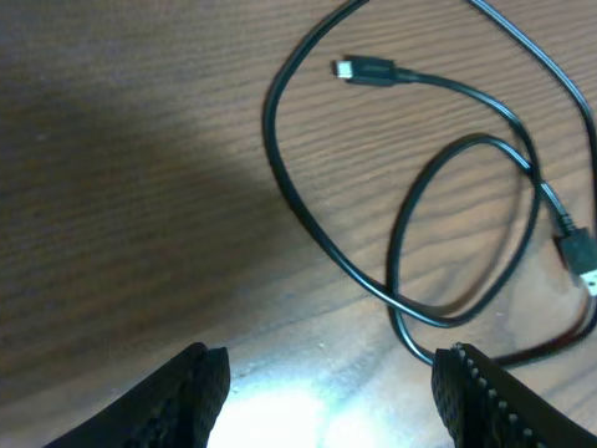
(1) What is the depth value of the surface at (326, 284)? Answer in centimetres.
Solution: Somewhere near 15.4 cm.
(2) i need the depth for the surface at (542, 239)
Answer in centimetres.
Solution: It's about 19.2 cm away.
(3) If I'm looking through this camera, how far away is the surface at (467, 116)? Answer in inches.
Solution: Estimated at 7.3 in.
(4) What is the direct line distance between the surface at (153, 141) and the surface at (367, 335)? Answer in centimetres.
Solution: It's about 10.6 cm.
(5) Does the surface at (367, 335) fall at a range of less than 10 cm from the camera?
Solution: No
